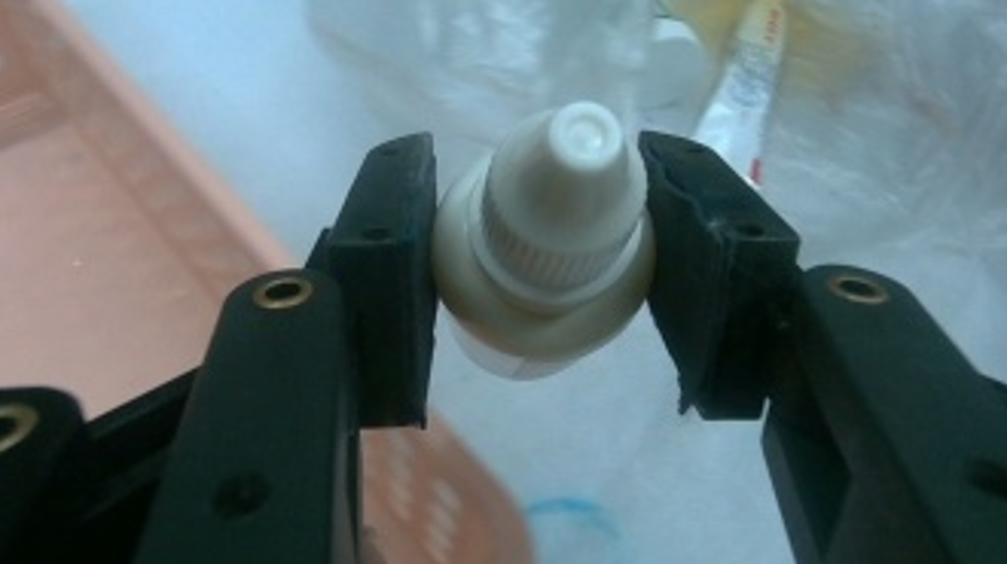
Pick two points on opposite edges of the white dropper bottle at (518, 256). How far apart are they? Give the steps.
Real span ~ 3.4 cm
Edge pixels: (441, 295), (646, 193)
Span in the image = sqrt((646 - 441)**2 + (295 - 193)**2) = 229 px
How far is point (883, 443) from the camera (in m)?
0.056
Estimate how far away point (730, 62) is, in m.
0.311
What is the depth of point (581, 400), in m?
0.218
